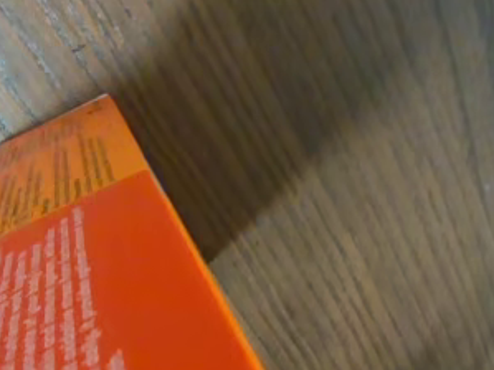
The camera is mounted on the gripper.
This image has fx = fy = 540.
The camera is 6.3 inches above the table.
